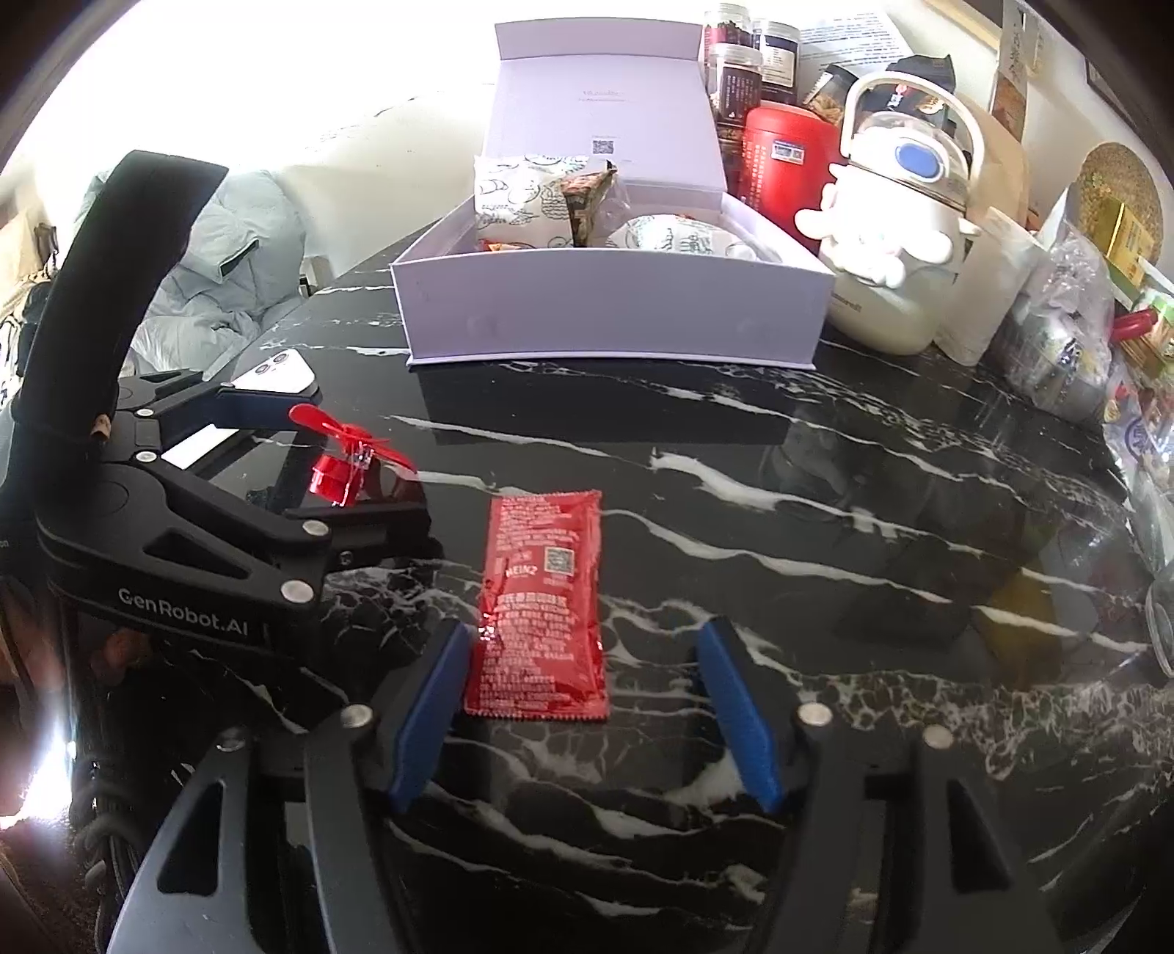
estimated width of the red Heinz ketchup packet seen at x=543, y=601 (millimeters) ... 36
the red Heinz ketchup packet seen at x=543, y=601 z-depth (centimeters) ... 12.8
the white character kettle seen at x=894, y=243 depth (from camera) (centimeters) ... 16.9
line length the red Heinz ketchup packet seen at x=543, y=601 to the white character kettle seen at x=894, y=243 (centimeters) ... 25.2
